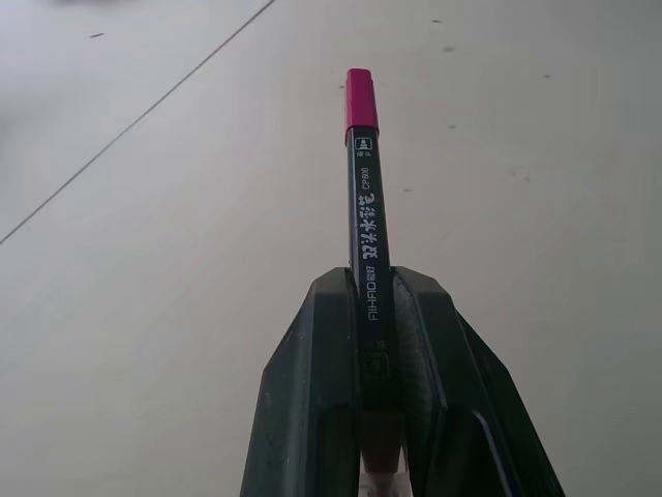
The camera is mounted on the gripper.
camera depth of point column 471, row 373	6.2 cm
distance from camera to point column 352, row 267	9.2 cm
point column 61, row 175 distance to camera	23.9 cm
